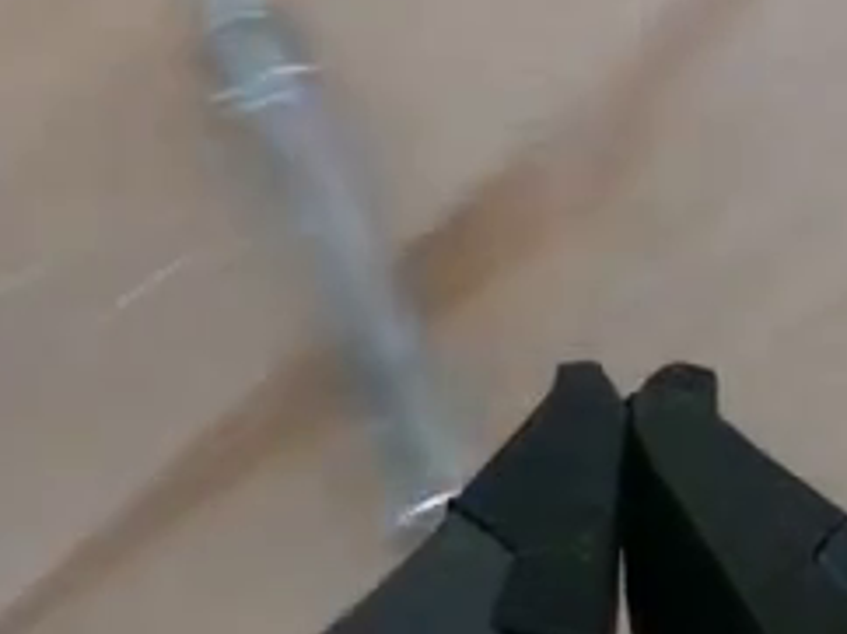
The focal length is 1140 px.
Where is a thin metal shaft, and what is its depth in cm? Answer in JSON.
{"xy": [260, 68], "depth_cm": 13.8}
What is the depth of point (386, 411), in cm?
14.2
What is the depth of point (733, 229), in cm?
14.8
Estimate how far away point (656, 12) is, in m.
0.145
